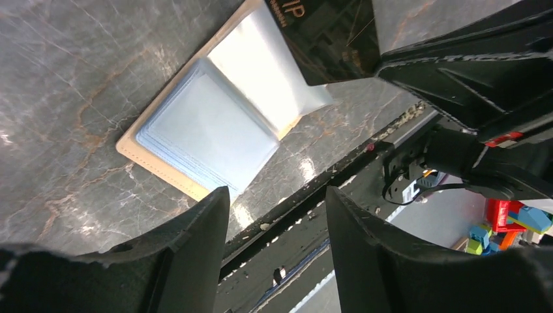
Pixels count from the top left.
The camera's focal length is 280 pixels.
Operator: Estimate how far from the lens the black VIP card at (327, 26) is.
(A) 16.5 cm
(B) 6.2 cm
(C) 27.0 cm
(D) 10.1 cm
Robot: (A)
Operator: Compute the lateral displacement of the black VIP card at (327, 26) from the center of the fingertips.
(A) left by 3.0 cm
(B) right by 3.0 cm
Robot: (B)
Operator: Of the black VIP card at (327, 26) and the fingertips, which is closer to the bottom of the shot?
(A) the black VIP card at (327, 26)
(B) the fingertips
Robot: (B)
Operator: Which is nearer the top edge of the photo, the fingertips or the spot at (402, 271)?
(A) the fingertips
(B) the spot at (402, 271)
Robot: (A)
